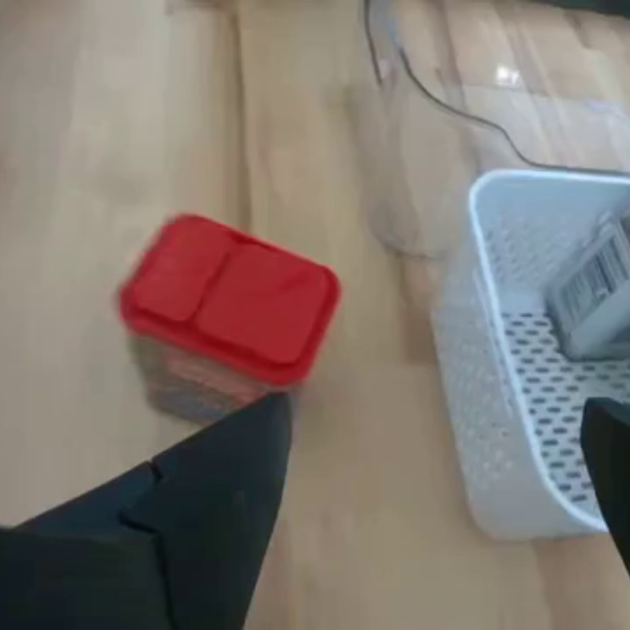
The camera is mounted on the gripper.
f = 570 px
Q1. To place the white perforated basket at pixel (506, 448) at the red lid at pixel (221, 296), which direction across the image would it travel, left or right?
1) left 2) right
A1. 1

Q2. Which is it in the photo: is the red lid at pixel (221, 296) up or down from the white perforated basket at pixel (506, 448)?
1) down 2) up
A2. 2

